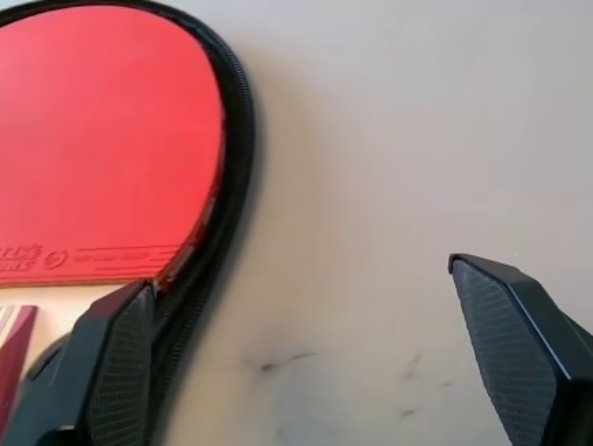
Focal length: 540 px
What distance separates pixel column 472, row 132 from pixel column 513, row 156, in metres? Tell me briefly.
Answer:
Measured point to point, pixel column 472, row 132 and pixel column 513, row 156 are 0.018 metres apart.
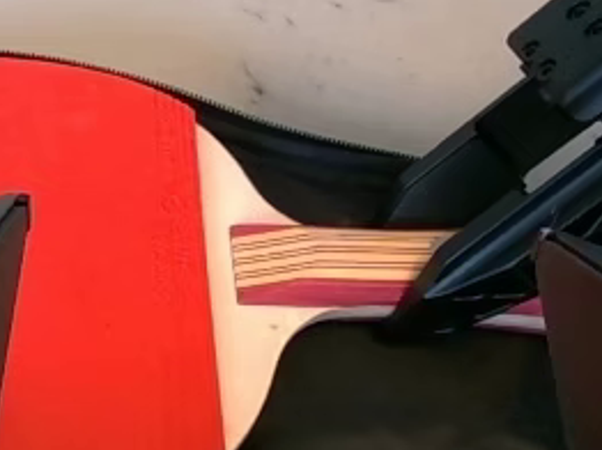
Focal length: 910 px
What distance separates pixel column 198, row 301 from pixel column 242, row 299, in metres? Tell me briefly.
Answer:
Measured point to point, pixel column 198, row 301 and pixel column 242, row 299 are 0.013 metres apart.
